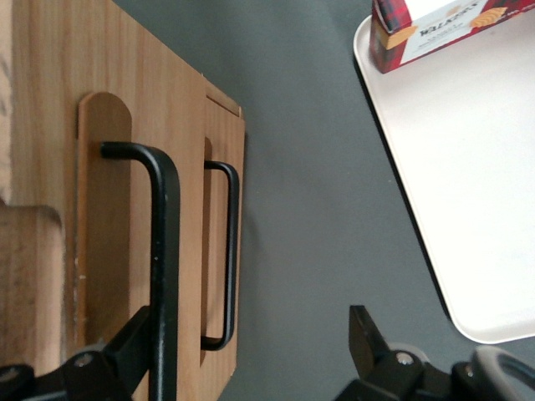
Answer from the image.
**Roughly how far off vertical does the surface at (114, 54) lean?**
approx. 2 degrees

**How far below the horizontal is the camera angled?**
approx. 75 degrees

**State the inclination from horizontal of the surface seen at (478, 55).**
approx. 1 degree

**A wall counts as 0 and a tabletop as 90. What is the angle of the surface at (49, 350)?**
approx. 50 degrees

